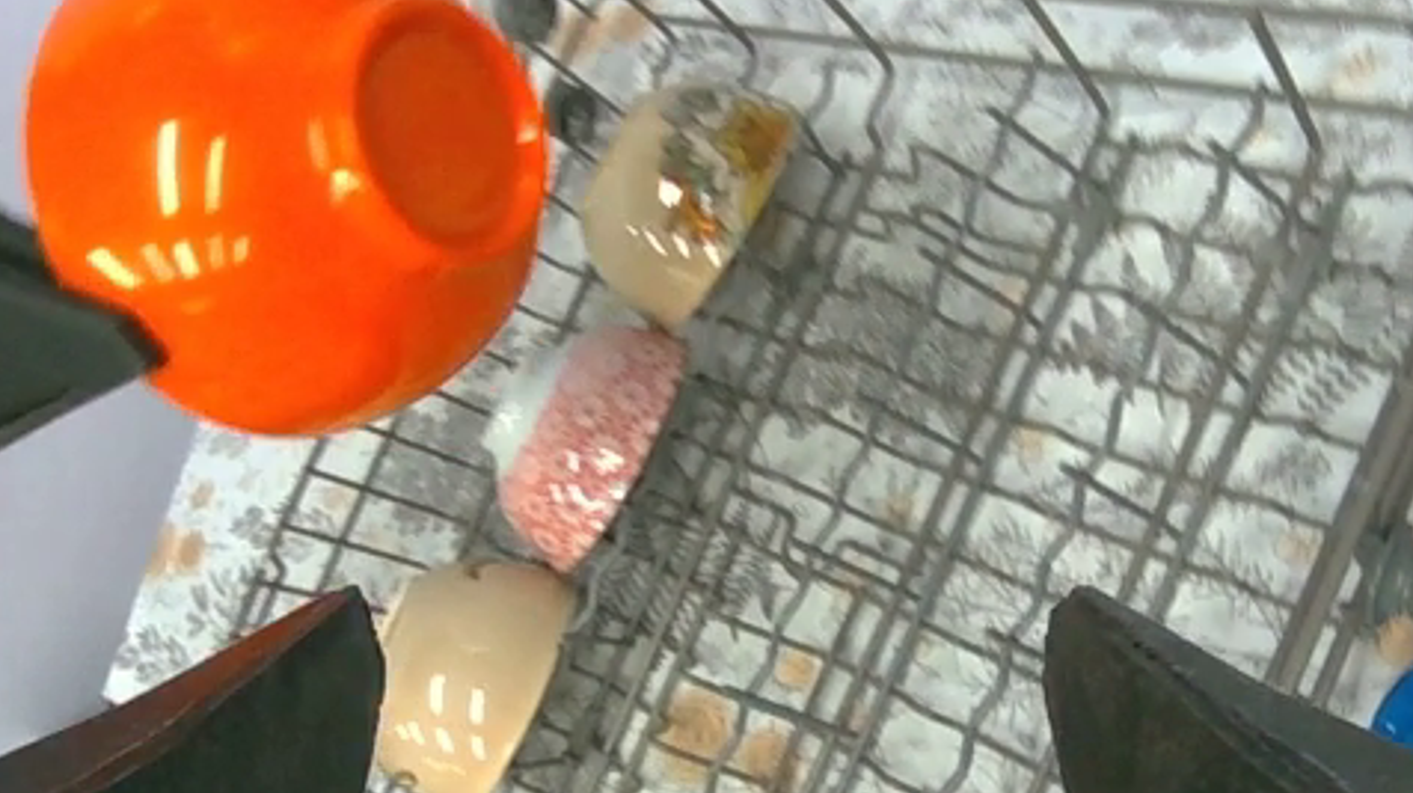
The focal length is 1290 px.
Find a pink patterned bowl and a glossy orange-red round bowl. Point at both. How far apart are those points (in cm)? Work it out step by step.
Pink patterned bowl: at (595, 390), depth ~ 51.9 cm
Glossy orange-red round bowl: at (280, 135), depth ~ 23.1 cm
Difference across the image ~ 4.5 cm
Depth difference = 51.9 - 23.1 = 28.8 cm
Straight-line distance = sqrt(difference across the image**2 + depth difference**2) = sqrt(4.5**2 + 28.8**2) = 29.1 cm
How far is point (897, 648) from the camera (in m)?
0.507
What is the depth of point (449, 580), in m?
0.538
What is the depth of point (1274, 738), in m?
0.094
